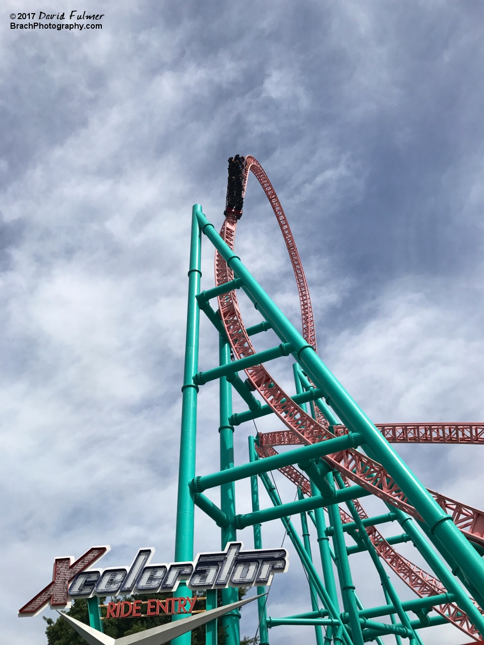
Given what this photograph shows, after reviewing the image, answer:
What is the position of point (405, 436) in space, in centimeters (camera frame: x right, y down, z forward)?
(376, 262, 1252)

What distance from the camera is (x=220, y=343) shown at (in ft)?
45.9

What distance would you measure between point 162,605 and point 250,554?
139cm

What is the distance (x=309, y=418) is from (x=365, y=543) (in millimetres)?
3669

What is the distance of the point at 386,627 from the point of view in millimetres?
12922

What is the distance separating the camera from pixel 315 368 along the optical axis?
8969 millimetres

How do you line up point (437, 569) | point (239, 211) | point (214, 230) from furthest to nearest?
1. point (239, 211)
2. point (214, 230)
3. point (437, 569)

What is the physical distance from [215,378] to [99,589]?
4.57m

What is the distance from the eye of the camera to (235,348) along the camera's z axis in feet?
42.0

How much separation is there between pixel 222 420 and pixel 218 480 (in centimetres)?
275

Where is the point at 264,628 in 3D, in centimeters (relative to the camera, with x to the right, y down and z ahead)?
(54, 734, 1305)

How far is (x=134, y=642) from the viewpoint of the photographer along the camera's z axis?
6613mm

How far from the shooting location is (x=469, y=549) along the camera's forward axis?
6621 mm

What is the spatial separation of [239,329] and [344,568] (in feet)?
19.3

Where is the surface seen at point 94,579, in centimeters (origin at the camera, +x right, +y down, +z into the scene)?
(-210, 367, 775)

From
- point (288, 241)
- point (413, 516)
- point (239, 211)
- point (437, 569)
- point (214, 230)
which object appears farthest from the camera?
point (288, 241)

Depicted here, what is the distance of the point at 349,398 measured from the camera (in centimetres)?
838

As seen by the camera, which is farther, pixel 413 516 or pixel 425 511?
pixel 413 516

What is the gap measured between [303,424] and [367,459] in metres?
1.77

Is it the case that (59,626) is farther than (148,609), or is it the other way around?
(59,626)

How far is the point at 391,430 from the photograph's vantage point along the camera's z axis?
12.6 m

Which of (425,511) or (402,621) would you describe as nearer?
(425,511)

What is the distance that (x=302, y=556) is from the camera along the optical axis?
1284 cm
